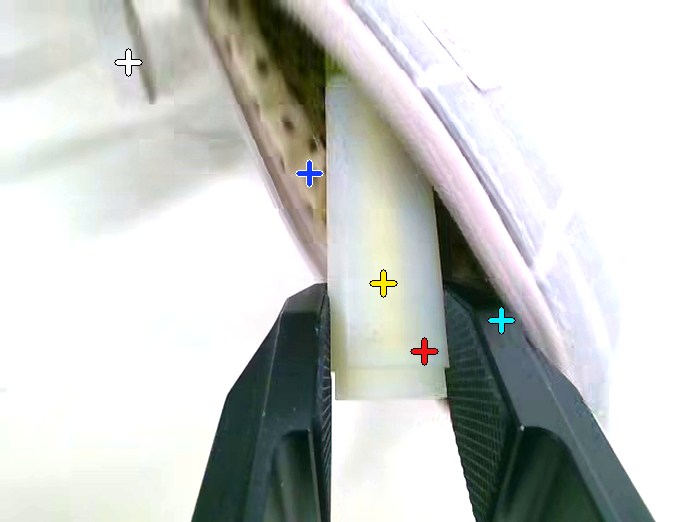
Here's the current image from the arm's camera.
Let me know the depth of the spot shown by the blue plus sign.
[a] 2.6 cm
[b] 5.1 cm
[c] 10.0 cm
[c] 10.0 cm
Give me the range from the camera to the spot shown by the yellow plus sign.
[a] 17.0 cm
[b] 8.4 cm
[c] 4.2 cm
[b] 8.4 cm
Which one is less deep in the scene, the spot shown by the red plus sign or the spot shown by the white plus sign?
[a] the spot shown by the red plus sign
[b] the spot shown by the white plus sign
[a] the spot shown by the red plus sign
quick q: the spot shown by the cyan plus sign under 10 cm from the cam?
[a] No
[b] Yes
[b] Yes
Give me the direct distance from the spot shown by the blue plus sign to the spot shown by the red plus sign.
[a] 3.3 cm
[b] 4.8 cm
[b] 4.8 cm
